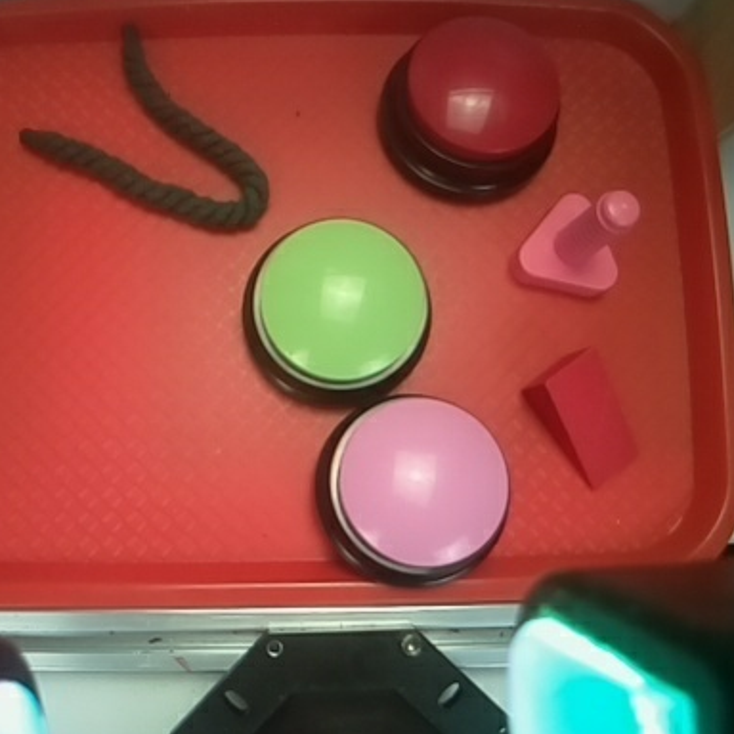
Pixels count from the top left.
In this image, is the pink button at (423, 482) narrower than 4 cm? No
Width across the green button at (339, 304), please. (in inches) Around 3.0 in
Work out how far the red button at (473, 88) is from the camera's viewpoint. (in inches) Around 11.0 in
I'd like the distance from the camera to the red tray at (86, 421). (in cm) Around 29.8 cm
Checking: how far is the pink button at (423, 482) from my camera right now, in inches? Around 10.4 in
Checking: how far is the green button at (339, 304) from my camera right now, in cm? Around 26.9 cm
